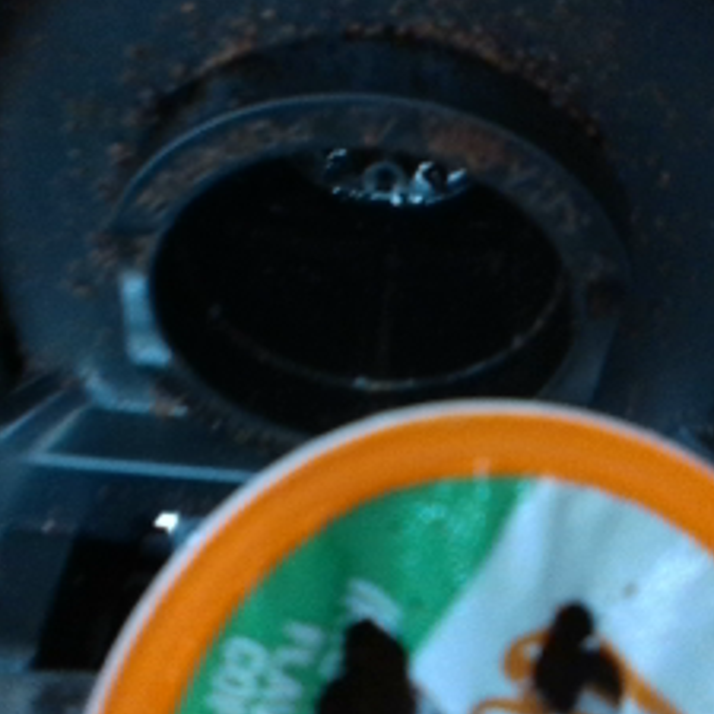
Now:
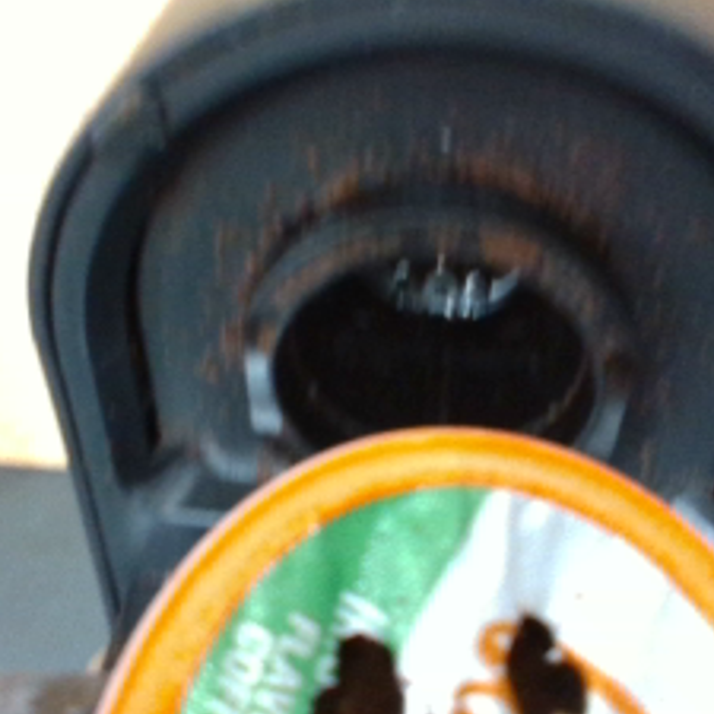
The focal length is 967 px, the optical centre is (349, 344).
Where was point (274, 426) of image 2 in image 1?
[158, 359]
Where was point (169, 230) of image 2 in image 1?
[0, 100]
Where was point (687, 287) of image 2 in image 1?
[701, 189]
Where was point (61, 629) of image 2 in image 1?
hidden
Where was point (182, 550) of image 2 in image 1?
[63, 499]
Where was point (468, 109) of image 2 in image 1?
out of view
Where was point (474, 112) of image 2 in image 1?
out of view
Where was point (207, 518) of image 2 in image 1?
[90, 464]
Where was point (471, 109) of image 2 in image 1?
out of view
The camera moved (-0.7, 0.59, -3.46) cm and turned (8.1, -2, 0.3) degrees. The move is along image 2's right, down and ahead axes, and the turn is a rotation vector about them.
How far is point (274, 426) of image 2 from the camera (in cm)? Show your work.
Same point in image 1: (158, 359)
Lens distortion: small
With the camera's turn undone = (158, 359) rotated by (-8.1, 2, -0.3) degrees = (191, 497)
Parallax in x = 191 - 274 = -83 px
Pixels from centre = 191 - 349 = -158 px
Depth = (focal length * move right - pixels from centre * move ahead) / parallax = (967 * (-0.7) - (-158) * (-3.46)) / (-83) = (-676.9 - 546.68) / (-83) = -1223.58 / (-83) = 14.7 cm
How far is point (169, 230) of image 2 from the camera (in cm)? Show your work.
Same point in image 1: (0, 100)
Lens distortion: small
With the camera's turn undone = (0, 100) rotated by (-8.1, 2, -0.3) degrees = (45, 245)
Parallax in x = 45 - 169 = -124 px
Pixels from centre = 45 - 349 = -304 px
Depth = (focal length * move right - pixels from centre * move ahead) / parallax = (967 * (-0.7) - (-304) * (-3.46)) / (-124) = (-676.9 - 1051.84) / (-124) = -1728.74 / (-124) = 13.9 cm
